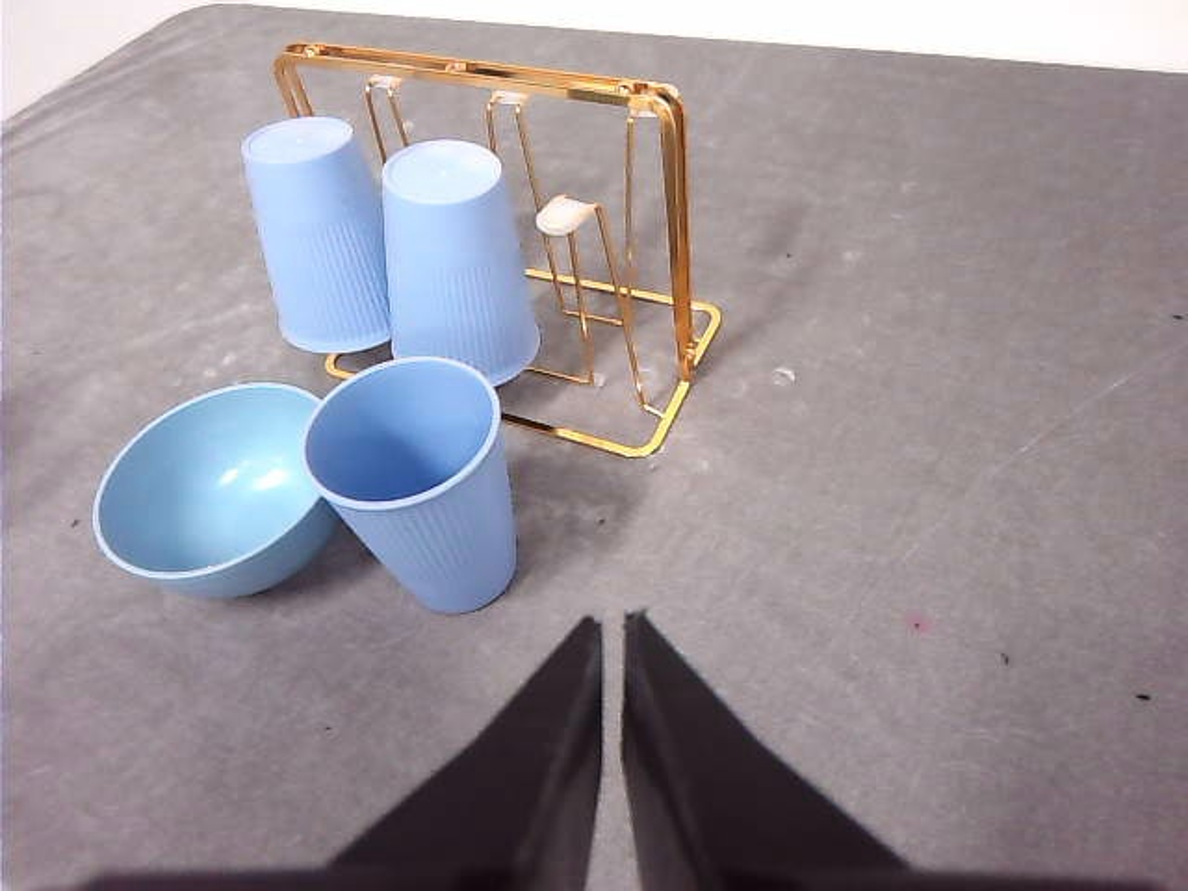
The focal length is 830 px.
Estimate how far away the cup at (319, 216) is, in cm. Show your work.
Actual size: about 12.4 cm
Endpoints: (298, 117), (348, 351)
Size in the image = sqrt((348 - 298)^2 + (351 - 117)^2) = 239 px
Distance = focal length * actual size / size in the image = 830 * 12.4 / 239 = 43.1 cm
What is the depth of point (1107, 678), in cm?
34.6
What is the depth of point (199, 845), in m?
0.346
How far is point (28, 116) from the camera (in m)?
0.829
